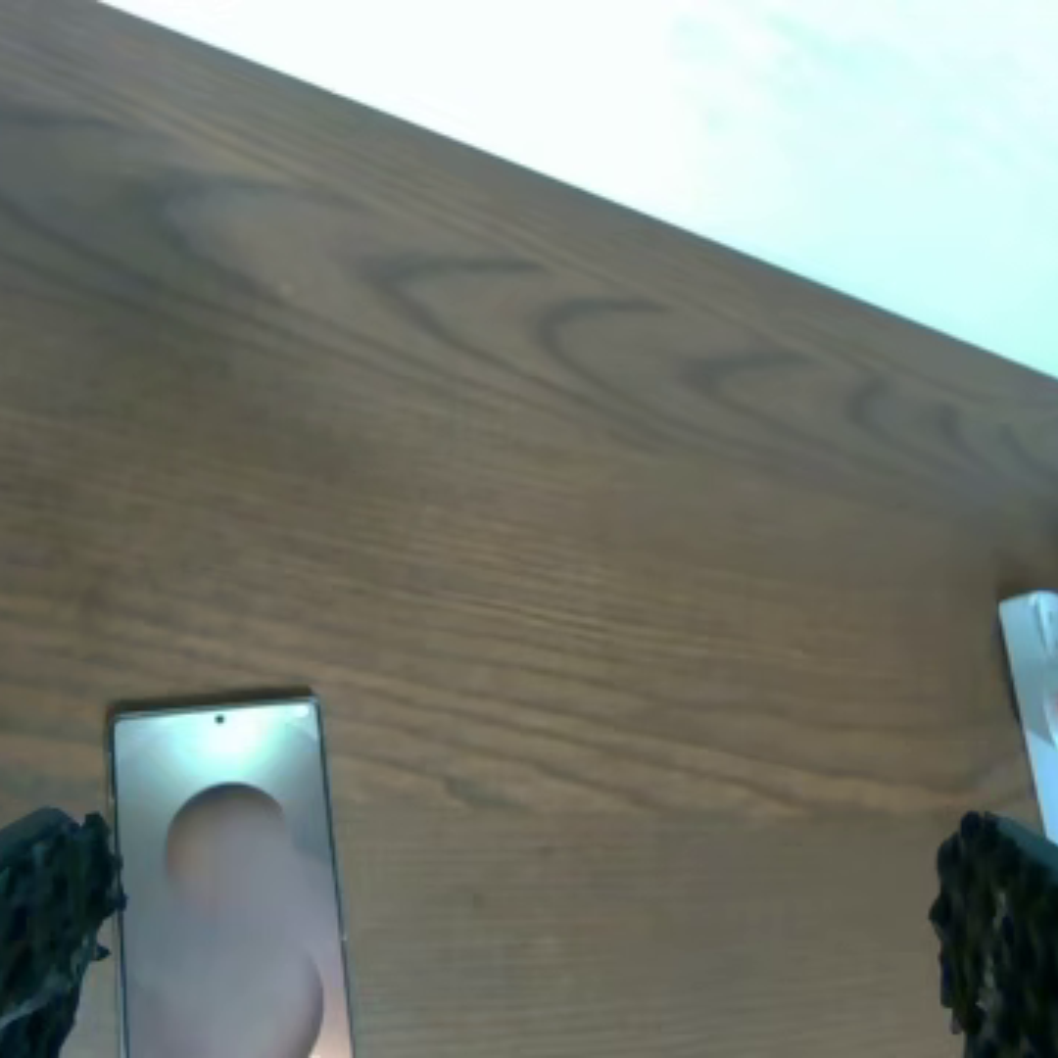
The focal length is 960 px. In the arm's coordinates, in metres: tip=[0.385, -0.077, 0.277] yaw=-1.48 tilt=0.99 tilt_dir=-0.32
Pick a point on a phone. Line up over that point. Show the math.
Phone: at (230, 924)
Spot straight below the gripper: (86, 921)
Offset right in the image ≈ 0.046 m
Offset up in the image ≈ 0.000 m
Image right, in the arm's axes = (cos(yaw), sin(yaw)) = (cos(-1.48), sin(-1.48)) = (0.091, -0.996)
Image up, in the arm's axes = (-sin(yaw), cos(yaw)) = (0.996, 0.091)
Move = offset right × image right + offset up × image up = 0.046 × (0.091, -0.996) + 0.000 × (0.996, 0.091) = (0.004, -0.046) m
New position = tip + move = (0.385, -0.077) + (0.004, -0.046) = (0.389, -0.123) m
Length of the move = √(0.004² + (-0.046)²) = 0.046 m
Lined up before the move (within 0.02 m)? 0.046 ≥ 0.02, so no
